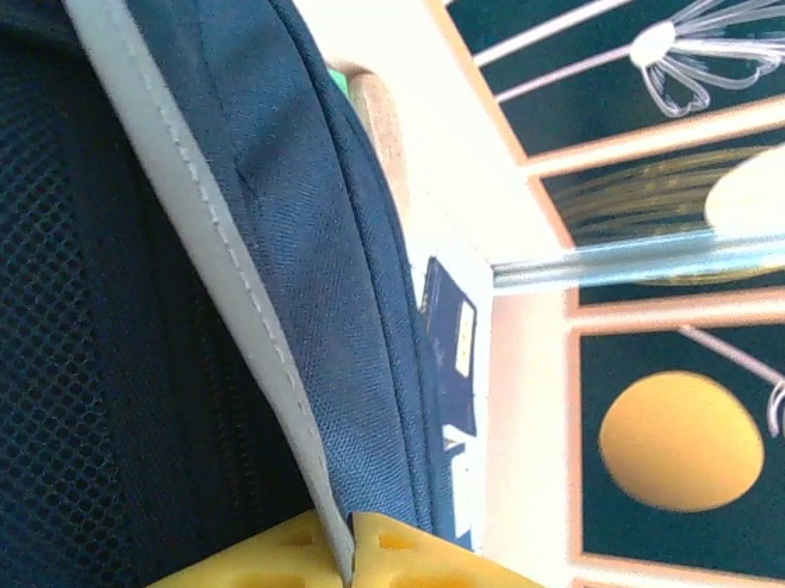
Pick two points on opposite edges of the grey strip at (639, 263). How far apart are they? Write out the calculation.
Real size: about 5.7 cm
Edges: (637, 241), (641, 280)
Apparent size = sqrt((641 - 637)^2 + (280 - 241)^2) = 39 px
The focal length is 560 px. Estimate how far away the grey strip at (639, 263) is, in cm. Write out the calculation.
Distance from the camera = focal length * real size / apparent size = 560 * 5.7 / 39 = 81.8 cm
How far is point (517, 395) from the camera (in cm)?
84.5
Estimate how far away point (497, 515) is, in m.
0.802
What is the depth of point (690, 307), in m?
0.749
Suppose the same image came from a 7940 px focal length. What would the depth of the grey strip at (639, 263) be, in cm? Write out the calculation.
Distance from the camera = focal length * real size / apparent size = 7940 * 5.7 / 39 = 1160.5 cm
